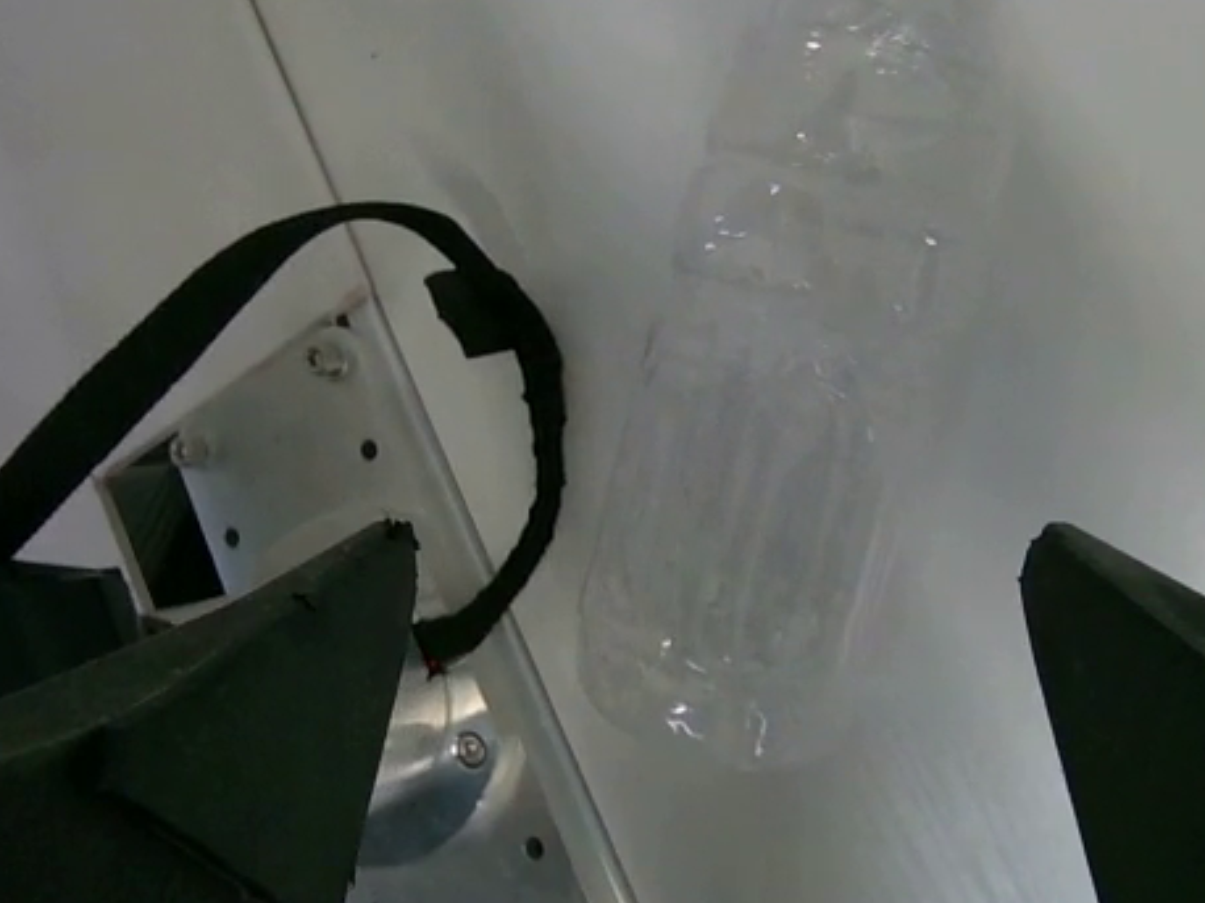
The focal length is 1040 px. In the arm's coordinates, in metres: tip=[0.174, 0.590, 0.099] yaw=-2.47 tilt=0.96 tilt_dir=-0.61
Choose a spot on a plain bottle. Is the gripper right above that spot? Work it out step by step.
Plain bottle: pixel (832, 230)
Where the gripper would land: (895, 504)
Gap right in the picture ~ -0.013 m
Gap up in the picture ~ 0.067 m
Picture right, in the arm's axes = (cos(yaw), sin(yaw)) = (cos(-2.47), sin(-2.47)) = (-0.783, -0.622)
Picture up, in the arm's axes = (-sin(yaw), cos(yaw)) = (0.622, -0.783)
Move = gap right * picture right + gap up * picture up = -0.013 * (-0.783, -0.622) + 0.067 * (0.622, -0.783) = (0.052, -0.044) m
Target = tip + move = (0.174, 0.590) + (0.052, -0.044) = (0.226, 0.546) m
Length of the move = sqrt(0.052**2 + (-0.044)**2) = 0.068 m
Lined up (within 0.02 m)? 0.068 >= 0.02, so no
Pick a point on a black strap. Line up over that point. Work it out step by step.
Black strap: pixel (482, 301)
Where the gripper would land: (895, 504)
Gap right in the picture ~ -0.109 m
Gap up in the picture ~ 0.052 m
Picture right, in the arm's axes = (cos(yaw), sin(yaw)) = (cos(-2.47), sin(-2.47)) = (-0.783, -0.622)
Picture up, in the arm's axes = (-sin(yaw), cos(yaw)) = (0.622, -0.783)
Move = gap right * picture right + gap up * picture up = -0.109 * (-0.783, -0.622) + 0.052 * (0.622, -0.783) = (0.118, 0.027) m
Target = tip + move = (0.174, 0.590) + (0.118, 0.027) = (0.292, 0.617) m
Length of the move = sqrt(0.118**2 + 0.027**2) = 0.121 m
Already lined up (within 0.02 m)? 0.121 >= 0.02, so no
